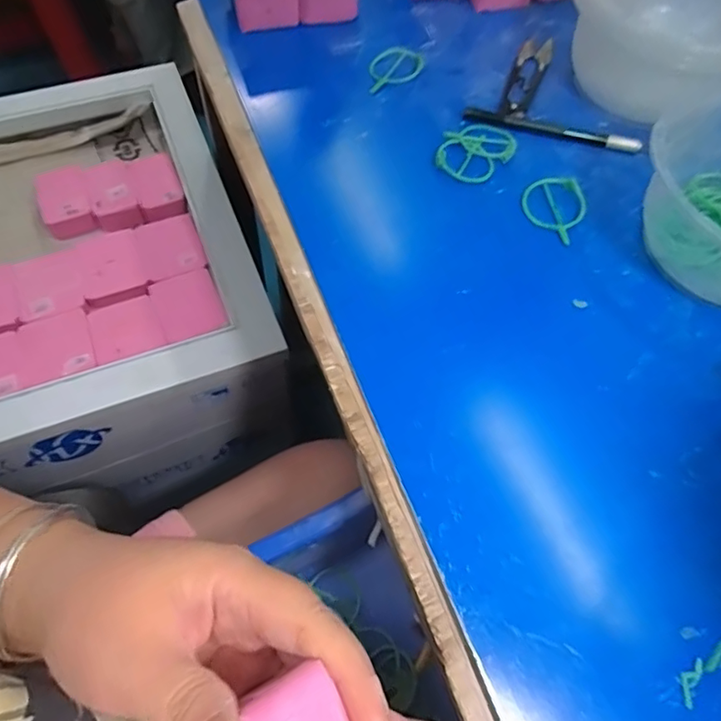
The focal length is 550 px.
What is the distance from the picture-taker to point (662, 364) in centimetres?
29.4

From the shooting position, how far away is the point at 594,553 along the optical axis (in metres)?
0.248

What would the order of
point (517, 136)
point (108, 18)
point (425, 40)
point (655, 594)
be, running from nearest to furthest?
point (655, 594), point (517, 136), point (425, 40), point (108, 18)

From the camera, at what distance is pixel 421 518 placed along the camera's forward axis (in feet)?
0.819

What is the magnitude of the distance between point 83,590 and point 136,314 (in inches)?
13.94

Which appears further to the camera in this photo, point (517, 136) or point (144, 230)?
point (144, 230)

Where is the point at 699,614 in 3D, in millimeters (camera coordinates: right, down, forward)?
(137, 102, 240)

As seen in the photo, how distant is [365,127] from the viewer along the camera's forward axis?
358 mm

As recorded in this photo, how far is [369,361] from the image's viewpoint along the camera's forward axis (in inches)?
11.16

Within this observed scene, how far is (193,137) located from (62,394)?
11.62 inches

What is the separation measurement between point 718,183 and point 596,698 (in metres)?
0.280

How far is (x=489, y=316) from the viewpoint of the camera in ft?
0.987

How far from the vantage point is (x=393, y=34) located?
0.410 metres

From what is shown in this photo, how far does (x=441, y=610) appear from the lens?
23.7 centimetres

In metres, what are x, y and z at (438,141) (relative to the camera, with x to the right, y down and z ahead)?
(0.049, -0.142, 0.354)

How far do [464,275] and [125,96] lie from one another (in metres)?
0.487

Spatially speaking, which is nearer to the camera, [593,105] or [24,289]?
[593,105]

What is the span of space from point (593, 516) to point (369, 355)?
12.4 cm

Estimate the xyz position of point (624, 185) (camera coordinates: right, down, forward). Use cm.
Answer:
(16.5, -11.0, 35.3)

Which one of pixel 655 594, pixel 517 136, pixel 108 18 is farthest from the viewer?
pixel 108 18

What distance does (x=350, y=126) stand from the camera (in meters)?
0.361

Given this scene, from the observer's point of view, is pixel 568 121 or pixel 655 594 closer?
pixel 655 594

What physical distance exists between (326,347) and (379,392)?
37 millimetres
